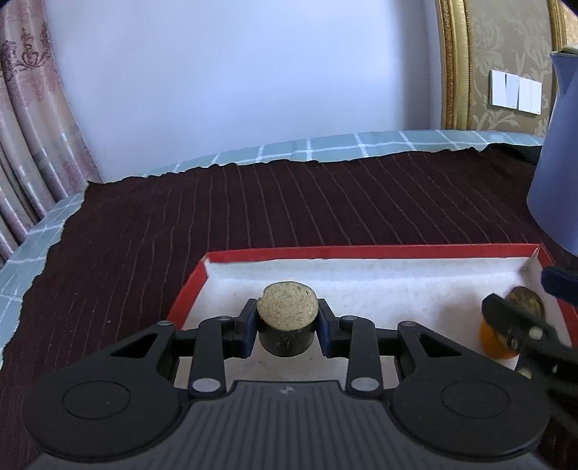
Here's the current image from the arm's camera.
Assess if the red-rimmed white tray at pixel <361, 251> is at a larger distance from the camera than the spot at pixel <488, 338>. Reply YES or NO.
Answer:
YES
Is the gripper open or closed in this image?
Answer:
The gripper appears to be at least partly open, with a gap between its black parts.
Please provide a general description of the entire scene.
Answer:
A white tray with a red rim rests on a dark, ribbed mat, which lies over a pale blue patterned cloth. Black gripper hardware occupies the foreground, with a rounded brownish object near its centre. A pale panel, a patterned curtain and part of a blue object appear around the edges.
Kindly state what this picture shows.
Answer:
The picture shows a table with a dark mat and a red-rimmed white tray, viewed from behind black gripper hardware.
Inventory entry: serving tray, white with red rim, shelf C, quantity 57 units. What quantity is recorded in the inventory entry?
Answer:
57 units
